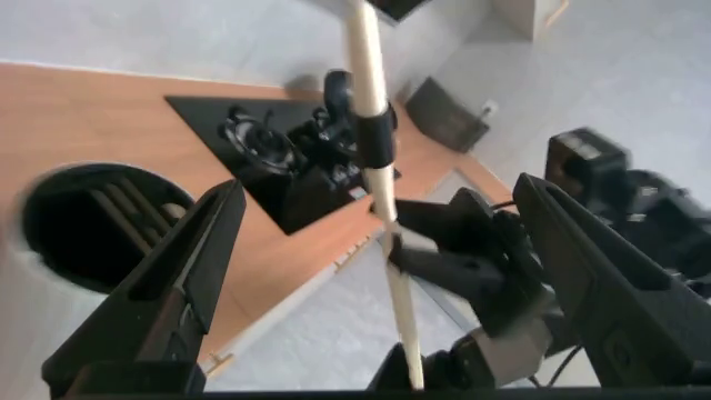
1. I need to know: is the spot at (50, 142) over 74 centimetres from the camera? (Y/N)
N
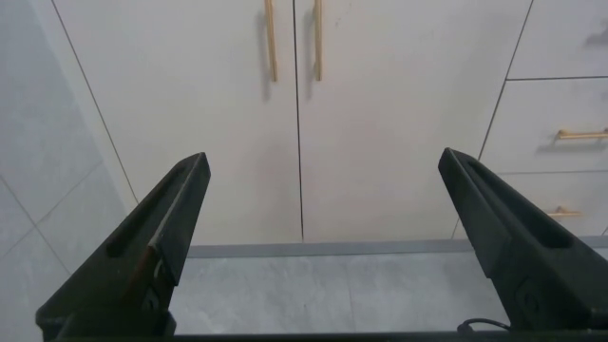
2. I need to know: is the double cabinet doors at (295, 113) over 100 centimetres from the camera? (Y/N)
N
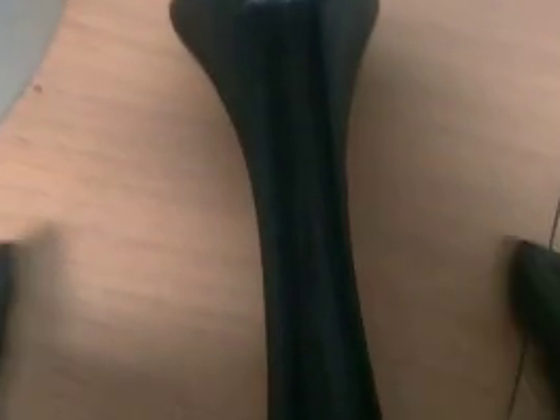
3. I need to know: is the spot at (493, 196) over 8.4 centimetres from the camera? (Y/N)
Y
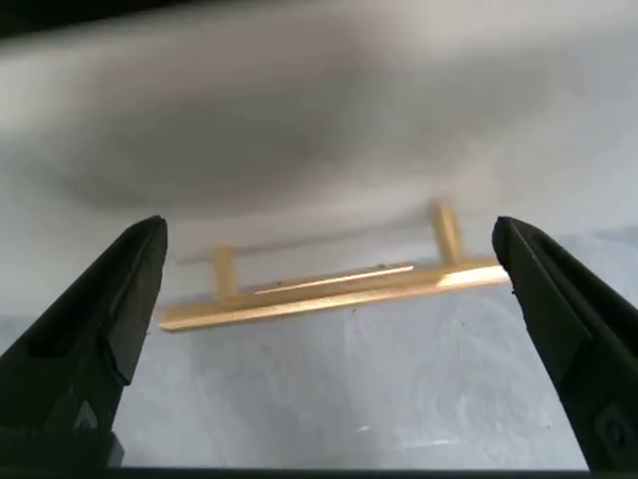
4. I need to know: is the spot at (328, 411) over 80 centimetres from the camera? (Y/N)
N
